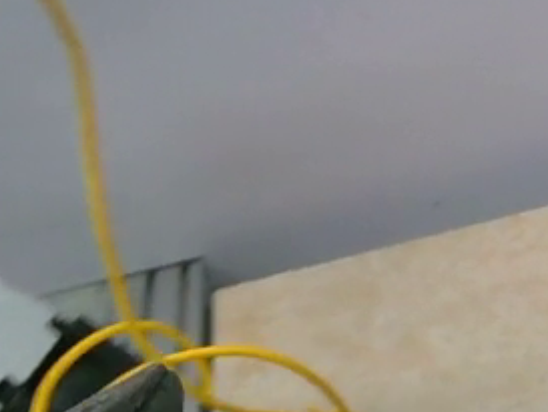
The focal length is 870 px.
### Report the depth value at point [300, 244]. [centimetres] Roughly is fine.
78 cm.

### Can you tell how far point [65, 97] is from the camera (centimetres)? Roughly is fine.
71 cm.

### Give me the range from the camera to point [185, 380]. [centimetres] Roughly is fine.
64 cm.

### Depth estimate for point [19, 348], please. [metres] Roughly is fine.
0.43 m.

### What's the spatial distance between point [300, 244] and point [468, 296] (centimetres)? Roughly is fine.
19 cm.

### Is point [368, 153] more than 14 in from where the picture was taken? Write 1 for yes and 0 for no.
1

